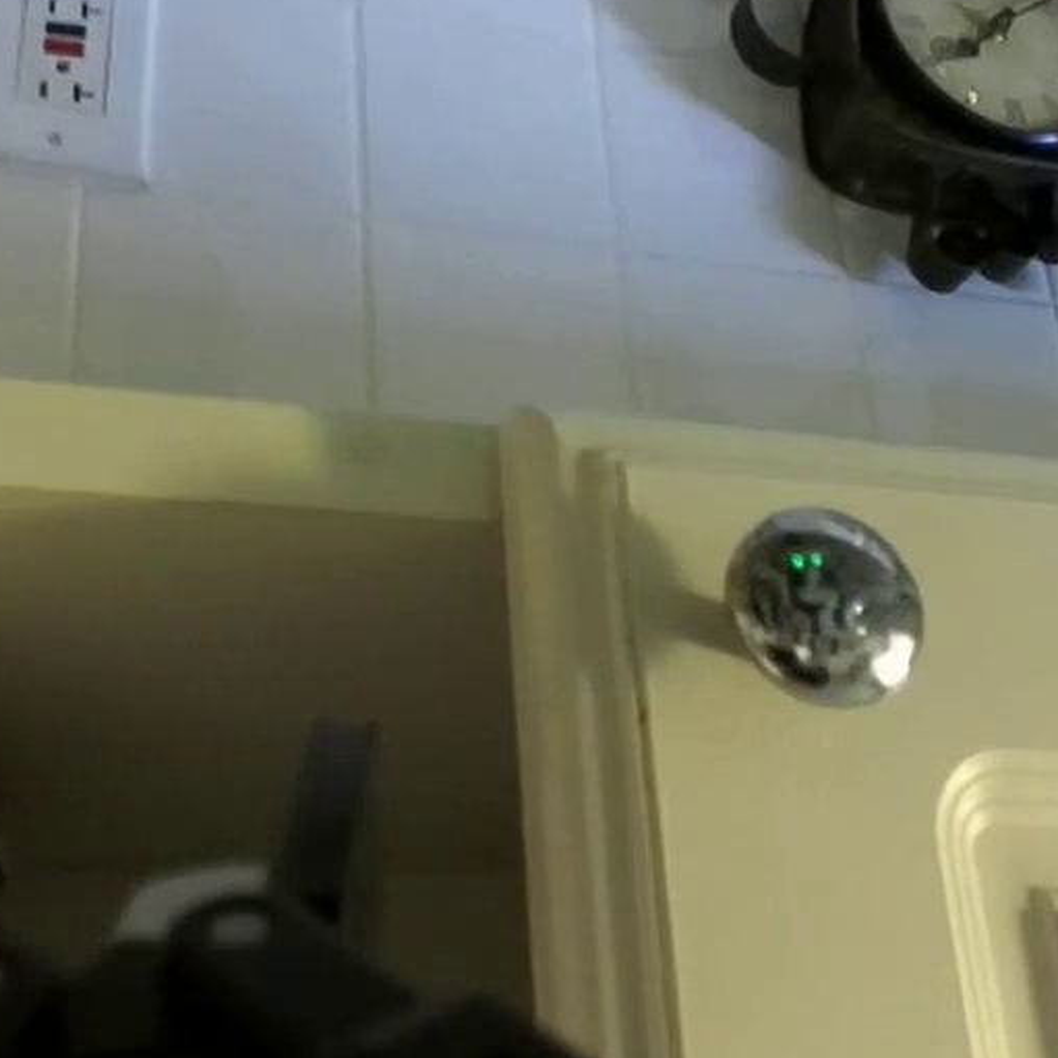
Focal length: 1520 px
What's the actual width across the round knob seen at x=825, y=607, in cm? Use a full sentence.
Side to side, the width of the round knob seen at x=825, y=607 is about 2.9 cm.
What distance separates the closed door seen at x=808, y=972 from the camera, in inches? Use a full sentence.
The depth of the closed door seen at x=808, y=972 is 8.3 in.
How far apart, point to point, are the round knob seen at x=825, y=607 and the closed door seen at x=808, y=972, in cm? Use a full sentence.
A string stretched from the round knob seen at x=825, y=607 to the closed door seen at x=808, y=972 would measure 5.1 cm.
